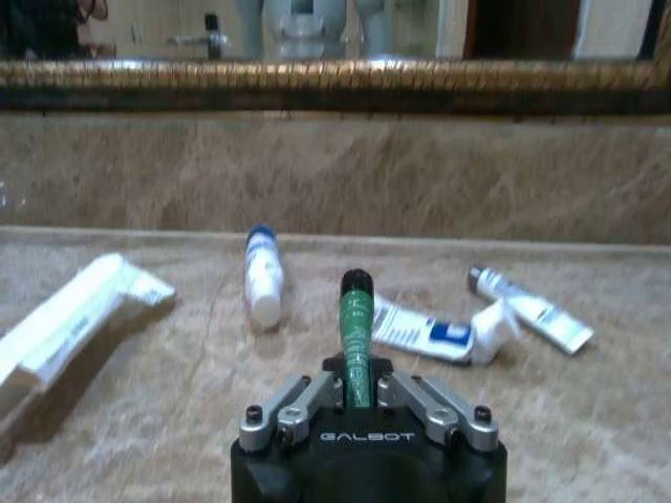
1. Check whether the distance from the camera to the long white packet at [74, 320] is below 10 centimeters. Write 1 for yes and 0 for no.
0
